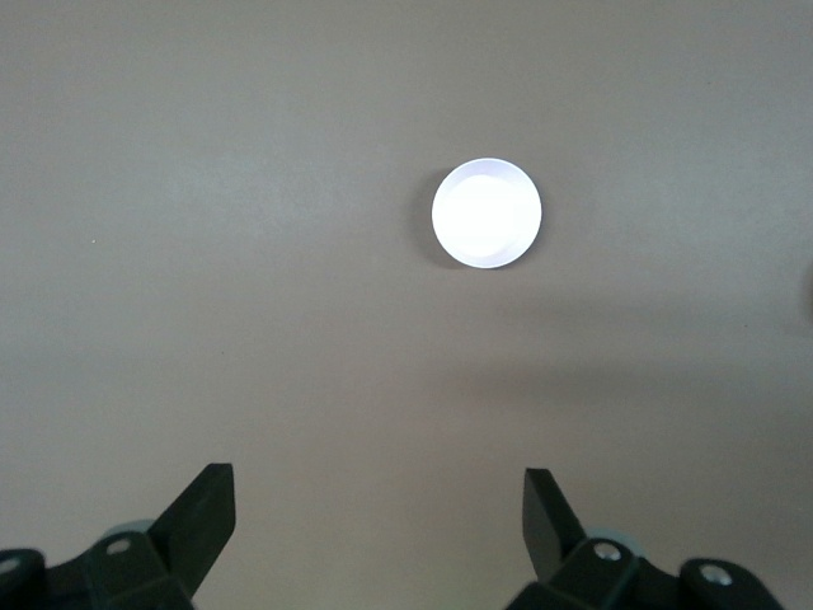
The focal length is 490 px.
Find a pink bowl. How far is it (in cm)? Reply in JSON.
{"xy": [485, 212], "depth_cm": 58.4}
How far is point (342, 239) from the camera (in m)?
0.597
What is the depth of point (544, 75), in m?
0.567
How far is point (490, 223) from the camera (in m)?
0.586
